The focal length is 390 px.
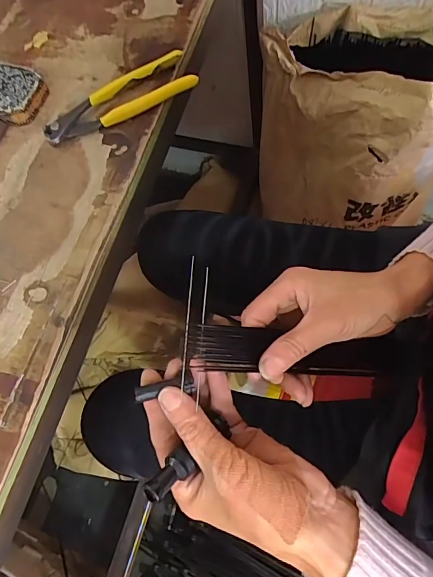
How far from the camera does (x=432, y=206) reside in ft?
3.380

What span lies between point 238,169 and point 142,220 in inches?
12.83

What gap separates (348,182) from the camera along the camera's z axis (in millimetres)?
649

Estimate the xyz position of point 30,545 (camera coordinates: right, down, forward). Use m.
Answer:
(-0.388, 0.535, 0.821)

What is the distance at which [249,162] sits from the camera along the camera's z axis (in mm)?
1045

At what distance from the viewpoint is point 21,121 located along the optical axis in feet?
1.360

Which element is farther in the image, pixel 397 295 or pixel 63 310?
pixel 63 310

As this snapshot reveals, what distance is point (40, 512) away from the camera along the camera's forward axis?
3.112ft

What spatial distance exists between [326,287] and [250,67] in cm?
67.4

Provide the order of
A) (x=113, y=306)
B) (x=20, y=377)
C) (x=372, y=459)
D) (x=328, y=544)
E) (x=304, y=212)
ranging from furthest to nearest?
(x=113, y=306), (x=304, y=212), (x=372, y=459), (x=20, y=377), (x=328, y=544)

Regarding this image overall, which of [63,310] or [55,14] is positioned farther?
[55,14]

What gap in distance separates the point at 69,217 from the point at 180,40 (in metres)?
0.235

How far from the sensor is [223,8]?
25.78 inches

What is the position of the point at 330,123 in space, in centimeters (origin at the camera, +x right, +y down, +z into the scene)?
(17.6, -25.5, 60.9)

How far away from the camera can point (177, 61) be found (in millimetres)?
417

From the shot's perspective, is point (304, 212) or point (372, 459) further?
point (304, 212)

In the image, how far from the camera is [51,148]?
1.340ft

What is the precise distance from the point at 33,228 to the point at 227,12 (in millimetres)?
532

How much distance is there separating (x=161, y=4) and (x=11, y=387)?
0.438m

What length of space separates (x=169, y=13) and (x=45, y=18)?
0.152 meters

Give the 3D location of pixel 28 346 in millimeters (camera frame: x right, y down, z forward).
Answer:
(-165, 51, 345)

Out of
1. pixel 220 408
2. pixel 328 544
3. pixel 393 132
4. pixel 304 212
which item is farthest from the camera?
pixel 304 212

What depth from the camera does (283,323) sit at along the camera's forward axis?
0.308m
